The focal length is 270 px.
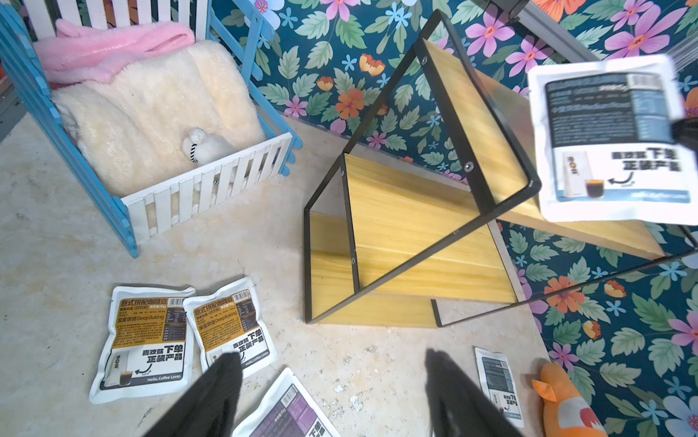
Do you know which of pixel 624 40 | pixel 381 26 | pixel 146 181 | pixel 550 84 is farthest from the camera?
pixel 624 40

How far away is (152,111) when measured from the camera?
0.358 meters

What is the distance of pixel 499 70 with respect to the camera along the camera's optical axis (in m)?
0.636

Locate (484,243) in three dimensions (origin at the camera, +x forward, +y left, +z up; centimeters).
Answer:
(45.5, -22.5, -3.9)

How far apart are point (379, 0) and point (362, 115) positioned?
9.37 inches

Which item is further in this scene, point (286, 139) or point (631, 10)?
point (631, 10)

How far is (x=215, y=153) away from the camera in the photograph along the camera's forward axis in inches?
15.87

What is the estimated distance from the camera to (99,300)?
322mm

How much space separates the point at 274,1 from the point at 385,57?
0.809 feet

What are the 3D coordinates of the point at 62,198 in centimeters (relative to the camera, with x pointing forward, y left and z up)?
(35.0, 39.5, 2.6)

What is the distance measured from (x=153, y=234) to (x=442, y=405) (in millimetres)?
440

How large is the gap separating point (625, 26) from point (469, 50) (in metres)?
0.309

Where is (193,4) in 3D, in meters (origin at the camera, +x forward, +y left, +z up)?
(0.447, 0.270, 0.347)

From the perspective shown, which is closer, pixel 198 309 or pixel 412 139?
pixel 198 309

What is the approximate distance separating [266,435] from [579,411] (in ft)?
1.983

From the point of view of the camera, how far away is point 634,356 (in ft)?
2.066

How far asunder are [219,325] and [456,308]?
0.487 m

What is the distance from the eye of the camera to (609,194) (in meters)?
0.201

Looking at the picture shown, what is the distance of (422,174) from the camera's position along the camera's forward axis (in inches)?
32.51

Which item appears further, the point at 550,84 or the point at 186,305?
the point at 186,305

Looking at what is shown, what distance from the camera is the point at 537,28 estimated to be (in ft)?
1.805

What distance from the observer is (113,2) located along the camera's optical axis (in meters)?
0.357

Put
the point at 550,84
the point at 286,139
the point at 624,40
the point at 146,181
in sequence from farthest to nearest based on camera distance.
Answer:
the point at 624,40 → the point at 286,139 → the point at 146,181 → the point at 550,84
